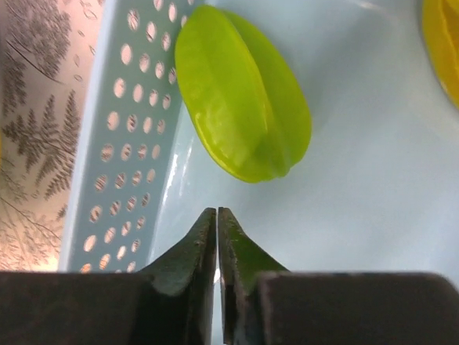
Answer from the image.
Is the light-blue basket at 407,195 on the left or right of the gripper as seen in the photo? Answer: Right for the light-blue basket at 407,195.
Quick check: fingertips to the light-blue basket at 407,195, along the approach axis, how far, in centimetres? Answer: The light-blue basket at 407,195: 3.0 cm.
